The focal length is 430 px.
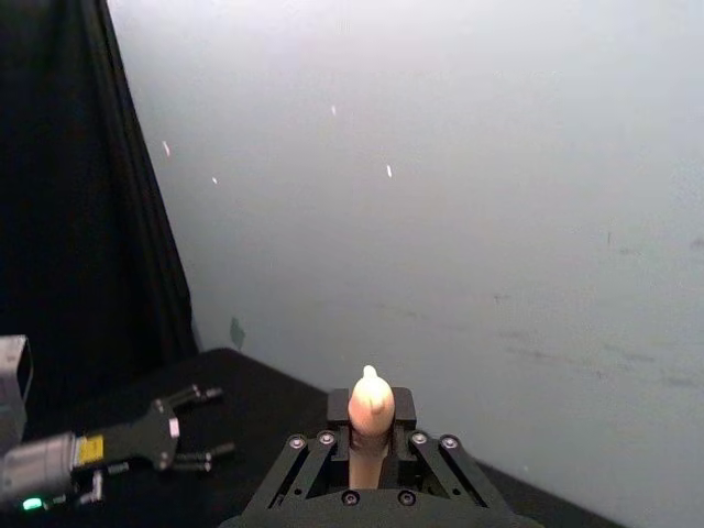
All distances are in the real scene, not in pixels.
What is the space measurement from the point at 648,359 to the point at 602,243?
0.352 feet

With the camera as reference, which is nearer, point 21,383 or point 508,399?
point 21,383

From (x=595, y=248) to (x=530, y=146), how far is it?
0.106 m

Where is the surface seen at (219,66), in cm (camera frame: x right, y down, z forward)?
(-21.3, -32.4, 70.5)

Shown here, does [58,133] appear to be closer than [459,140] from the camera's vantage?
No

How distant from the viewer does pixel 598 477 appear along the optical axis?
432mm

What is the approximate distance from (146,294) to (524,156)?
90.7 centimetres

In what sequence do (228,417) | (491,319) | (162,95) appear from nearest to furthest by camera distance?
(491,319) → (228,417) → (162,95)

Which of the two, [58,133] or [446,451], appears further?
[58,133]

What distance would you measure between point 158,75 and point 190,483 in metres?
0.748

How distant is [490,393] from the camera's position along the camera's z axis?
0.500 meters

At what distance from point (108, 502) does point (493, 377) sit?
0.505 metres

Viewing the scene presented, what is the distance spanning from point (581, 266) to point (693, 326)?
0.303ft

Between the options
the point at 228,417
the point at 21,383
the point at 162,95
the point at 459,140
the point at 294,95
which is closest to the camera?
the point at 21,383

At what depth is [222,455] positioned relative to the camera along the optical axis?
440 mm

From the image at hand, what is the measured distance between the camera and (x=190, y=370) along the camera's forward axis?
0.884 meters

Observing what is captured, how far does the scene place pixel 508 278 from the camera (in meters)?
0.442

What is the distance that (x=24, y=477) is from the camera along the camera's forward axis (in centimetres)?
38.6

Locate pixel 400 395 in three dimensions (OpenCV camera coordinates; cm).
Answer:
(1.8, 4.6, 15.1)

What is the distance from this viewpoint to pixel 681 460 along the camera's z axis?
37.4 cm

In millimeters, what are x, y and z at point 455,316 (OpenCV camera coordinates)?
(124, 60, 504)

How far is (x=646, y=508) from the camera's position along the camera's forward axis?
1.335 ft

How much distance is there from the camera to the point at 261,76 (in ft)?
2.089
